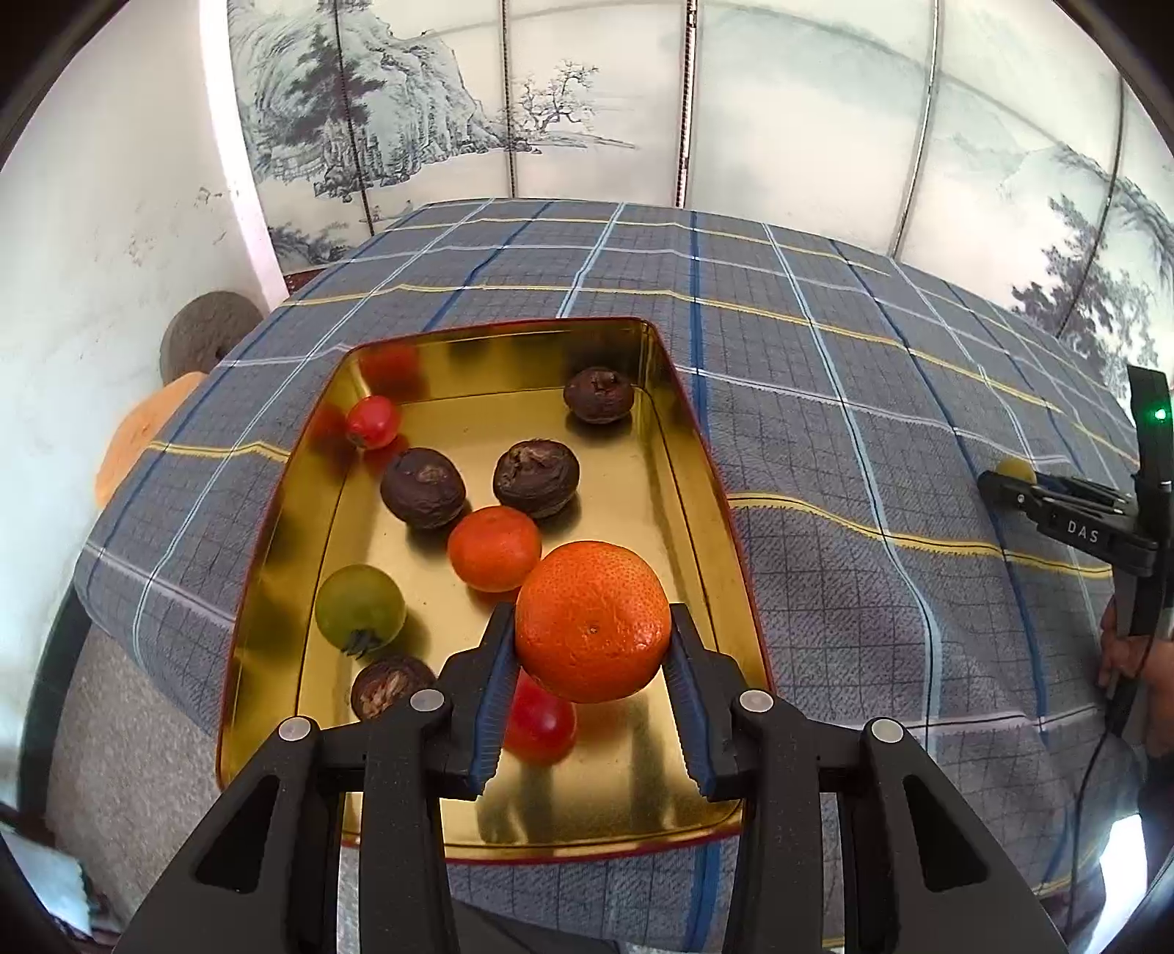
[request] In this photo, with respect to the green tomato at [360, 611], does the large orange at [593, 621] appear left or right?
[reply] right
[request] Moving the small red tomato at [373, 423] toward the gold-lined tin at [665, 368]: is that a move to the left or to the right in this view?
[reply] right
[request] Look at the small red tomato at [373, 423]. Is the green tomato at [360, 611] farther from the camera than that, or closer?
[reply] closer
